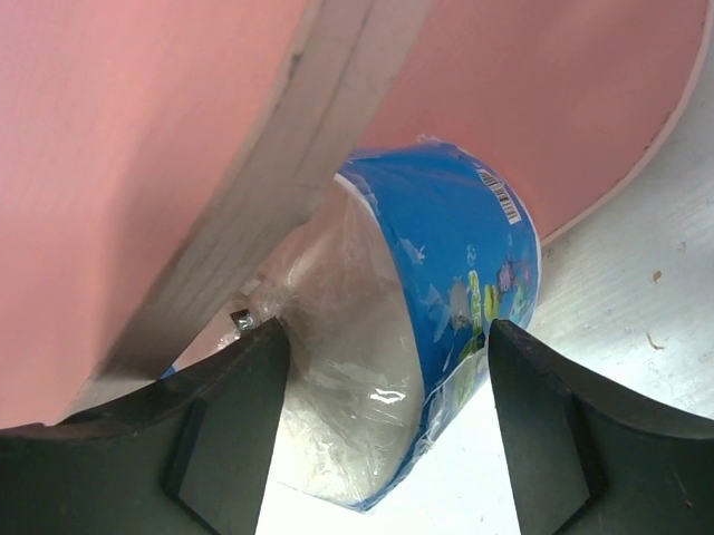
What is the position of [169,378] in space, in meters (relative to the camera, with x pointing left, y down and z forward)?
(0.036, 0.021, 0.097)

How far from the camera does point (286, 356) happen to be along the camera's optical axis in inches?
5.62

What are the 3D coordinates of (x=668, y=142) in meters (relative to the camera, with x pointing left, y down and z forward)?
(-0.126, -0.051, 0.184)

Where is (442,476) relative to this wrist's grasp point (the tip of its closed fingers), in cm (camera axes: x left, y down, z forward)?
(-3.9, 10.2, 12.5)

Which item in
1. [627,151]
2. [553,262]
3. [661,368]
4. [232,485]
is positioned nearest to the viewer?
[232,485]

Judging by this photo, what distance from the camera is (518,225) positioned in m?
0.15

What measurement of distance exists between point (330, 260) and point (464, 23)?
14.4 cm

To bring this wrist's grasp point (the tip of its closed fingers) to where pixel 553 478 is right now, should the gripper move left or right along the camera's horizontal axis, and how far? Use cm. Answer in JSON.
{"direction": "right", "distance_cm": 2.7}

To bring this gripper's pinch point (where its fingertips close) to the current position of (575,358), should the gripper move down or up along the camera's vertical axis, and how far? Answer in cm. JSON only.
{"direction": "down", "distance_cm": 2.4}

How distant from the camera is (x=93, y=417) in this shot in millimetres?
75

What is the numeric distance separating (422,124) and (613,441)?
18.6 centimetres

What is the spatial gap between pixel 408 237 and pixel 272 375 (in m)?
0.05

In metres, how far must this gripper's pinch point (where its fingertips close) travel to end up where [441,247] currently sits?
0.04

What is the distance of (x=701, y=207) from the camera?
0.587ft

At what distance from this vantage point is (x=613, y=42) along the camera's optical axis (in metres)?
0.17

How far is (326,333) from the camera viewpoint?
0.13m

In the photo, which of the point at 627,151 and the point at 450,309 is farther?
the point at 627,151

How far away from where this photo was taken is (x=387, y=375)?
0.12 metres

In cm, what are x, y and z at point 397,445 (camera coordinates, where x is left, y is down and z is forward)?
(-1.0, 4.5, 12.1)

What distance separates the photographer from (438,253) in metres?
0.12

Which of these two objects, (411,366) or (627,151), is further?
(627,151)

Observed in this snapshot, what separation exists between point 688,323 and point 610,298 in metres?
0.03

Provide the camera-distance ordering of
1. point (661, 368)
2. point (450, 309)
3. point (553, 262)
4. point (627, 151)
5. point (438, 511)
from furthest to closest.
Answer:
point (438, 511) > point (553, 262) > point (661, 368) > point (627, 151) > point (450, 309)

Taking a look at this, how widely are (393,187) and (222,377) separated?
63 mm

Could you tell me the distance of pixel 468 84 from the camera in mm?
209

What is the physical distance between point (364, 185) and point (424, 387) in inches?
2.03

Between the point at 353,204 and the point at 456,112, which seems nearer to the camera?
the point at 353,204
